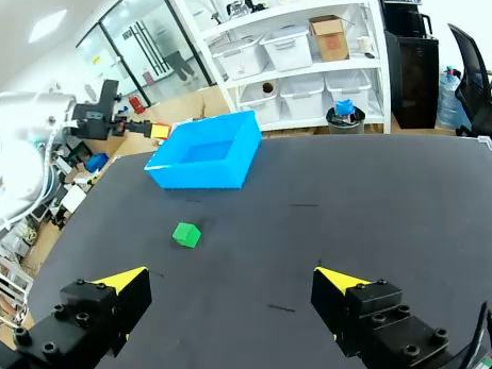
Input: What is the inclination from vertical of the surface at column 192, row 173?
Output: About 1 degree
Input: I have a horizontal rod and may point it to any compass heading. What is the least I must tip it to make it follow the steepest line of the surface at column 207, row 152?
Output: About 3 degrees
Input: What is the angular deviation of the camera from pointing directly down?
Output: About 49 degrees
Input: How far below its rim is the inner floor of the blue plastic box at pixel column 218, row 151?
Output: About 7 centimeters
